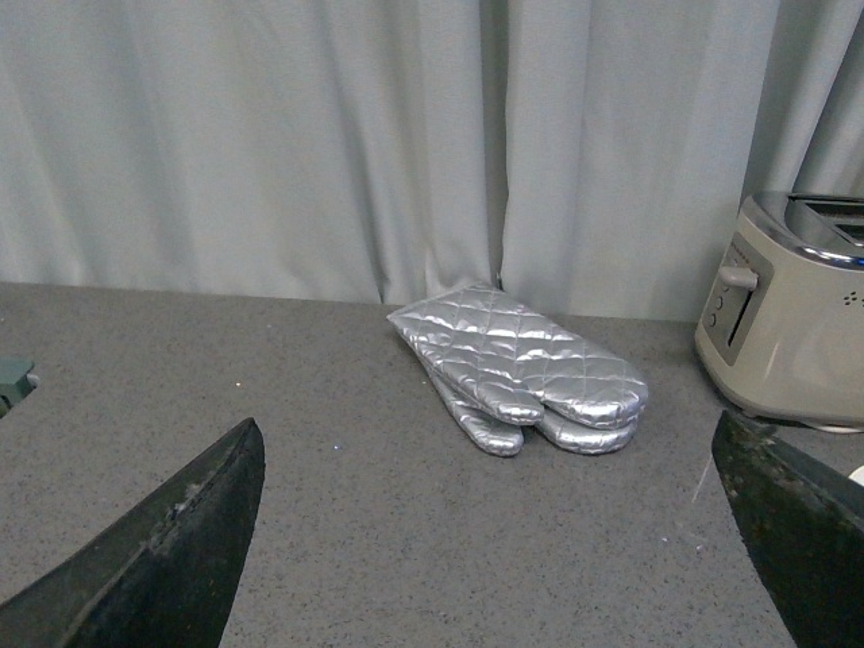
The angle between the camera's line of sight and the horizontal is 32 degrees.
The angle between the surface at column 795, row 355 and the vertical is 1 degree.
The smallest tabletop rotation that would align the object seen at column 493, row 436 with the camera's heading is 43 degrees.
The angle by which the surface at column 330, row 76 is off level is 90 degrees.
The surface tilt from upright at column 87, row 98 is 0 degrees.
